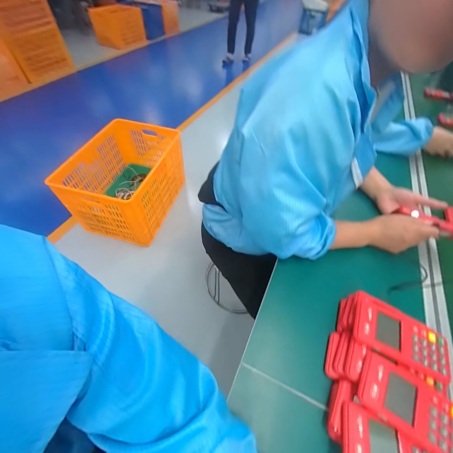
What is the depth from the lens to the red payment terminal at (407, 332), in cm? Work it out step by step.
Opposite edges: (352, 294), (448, 383)
Actual size across the view ≈ 20.8 cm
Size in the image = √((448 − 352)² + (383 − 294)²) = 131 px
Focal length ≈ 220 px
Depth = focal length × actual size / size in the image = 220 × 20.8 / 131 = 34.9 cm
